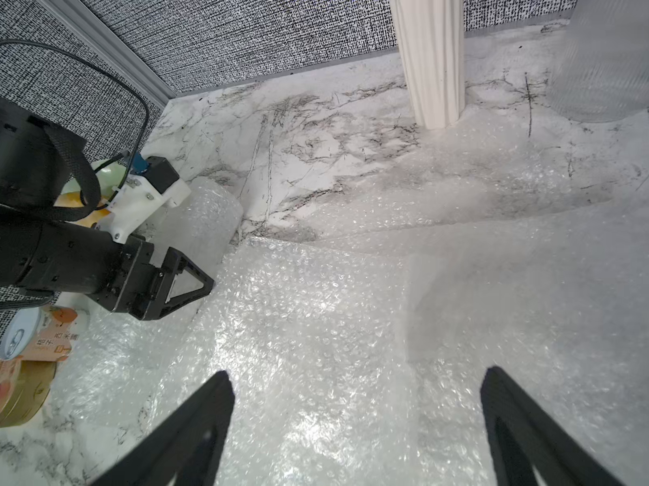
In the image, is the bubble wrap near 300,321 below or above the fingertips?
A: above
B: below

A

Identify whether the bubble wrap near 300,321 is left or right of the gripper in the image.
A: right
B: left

B

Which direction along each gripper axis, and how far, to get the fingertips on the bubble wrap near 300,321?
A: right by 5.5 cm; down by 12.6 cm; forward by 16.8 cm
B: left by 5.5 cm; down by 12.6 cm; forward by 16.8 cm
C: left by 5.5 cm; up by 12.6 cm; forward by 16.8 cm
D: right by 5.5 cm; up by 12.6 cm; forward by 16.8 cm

B

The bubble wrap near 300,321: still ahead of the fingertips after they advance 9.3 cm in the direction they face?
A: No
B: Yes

B

